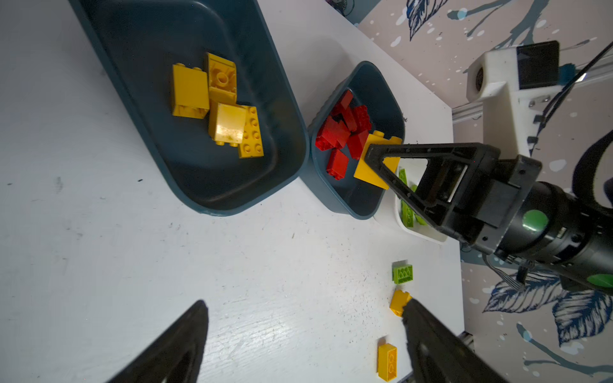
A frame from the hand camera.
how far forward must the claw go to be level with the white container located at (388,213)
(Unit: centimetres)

26.8 centimeters

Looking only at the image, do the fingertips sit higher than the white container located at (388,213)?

no

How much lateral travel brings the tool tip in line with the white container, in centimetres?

right: 15.5 centimeters

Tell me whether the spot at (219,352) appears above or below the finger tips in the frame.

below

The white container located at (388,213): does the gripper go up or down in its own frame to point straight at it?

down

